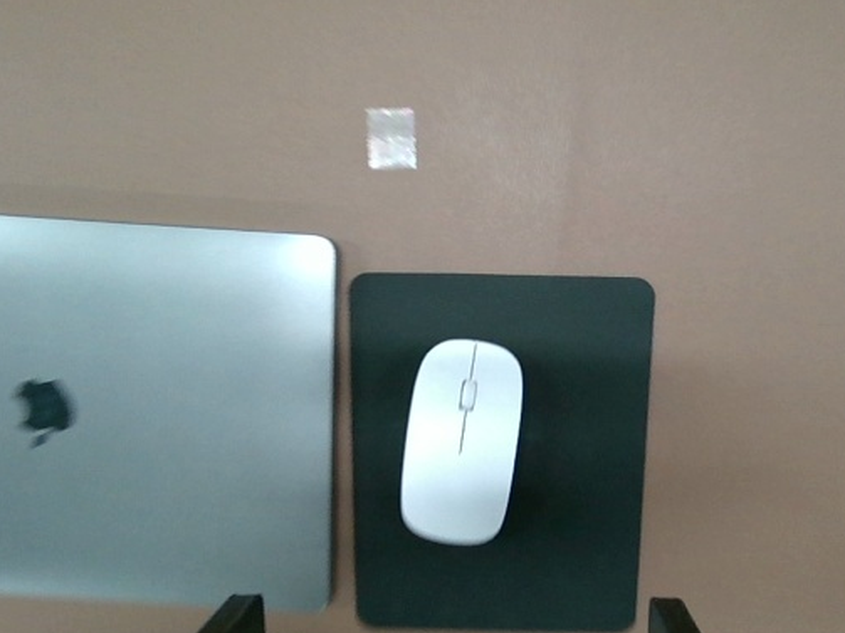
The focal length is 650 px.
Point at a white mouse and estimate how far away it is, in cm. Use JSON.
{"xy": [462, 435], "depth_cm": 35.1}
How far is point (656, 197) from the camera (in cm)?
34.0
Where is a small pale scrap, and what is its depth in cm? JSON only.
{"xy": [390, 125], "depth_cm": 33.4}
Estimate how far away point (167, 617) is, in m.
0.38
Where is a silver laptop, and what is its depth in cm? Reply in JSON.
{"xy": [145, 366], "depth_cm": 34.5}
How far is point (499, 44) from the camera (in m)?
0.33
